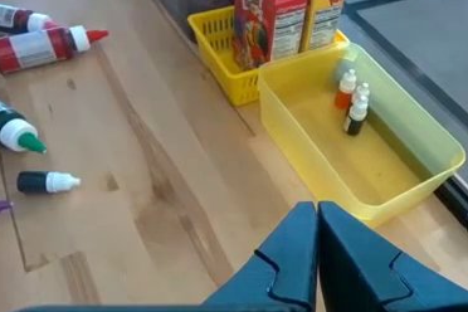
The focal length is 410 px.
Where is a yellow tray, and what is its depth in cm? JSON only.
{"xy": [370, 145], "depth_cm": 44.0}
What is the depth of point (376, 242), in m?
0.079
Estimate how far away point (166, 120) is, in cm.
42.8
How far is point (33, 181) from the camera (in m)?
0.347
